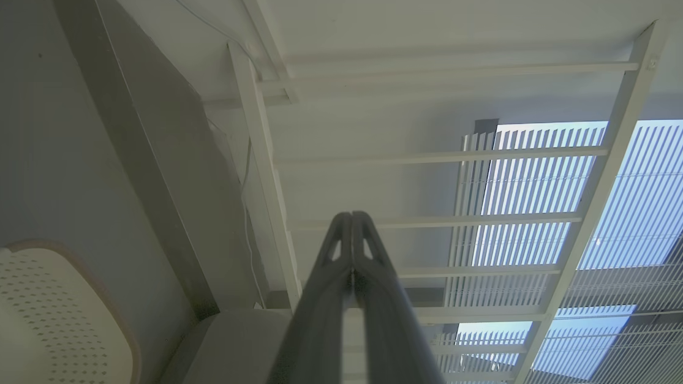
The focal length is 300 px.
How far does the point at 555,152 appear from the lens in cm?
74.3

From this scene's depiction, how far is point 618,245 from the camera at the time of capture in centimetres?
110.7

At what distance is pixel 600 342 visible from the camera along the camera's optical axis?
4.225 feet

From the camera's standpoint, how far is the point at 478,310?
3.496 ft

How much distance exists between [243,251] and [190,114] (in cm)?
50.4

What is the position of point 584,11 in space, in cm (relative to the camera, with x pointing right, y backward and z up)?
(48.9, -55.2, 36.4)

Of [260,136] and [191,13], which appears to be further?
[260,136]

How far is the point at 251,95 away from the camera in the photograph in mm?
721

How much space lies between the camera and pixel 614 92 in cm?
84.2

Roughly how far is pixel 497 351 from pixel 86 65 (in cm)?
158.9

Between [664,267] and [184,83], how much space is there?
6.357ft

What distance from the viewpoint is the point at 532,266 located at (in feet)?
3.195

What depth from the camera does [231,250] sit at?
99.6 cm

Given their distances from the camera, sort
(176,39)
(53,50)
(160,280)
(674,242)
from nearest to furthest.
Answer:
(53,50), (176,39), (160,280), (674,242)

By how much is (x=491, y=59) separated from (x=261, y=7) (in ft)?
1.741

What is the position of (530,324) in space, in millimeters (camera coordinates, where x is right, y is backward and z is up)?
(761, -1118, -532)

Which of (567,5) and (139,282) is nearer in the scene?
(567,5)
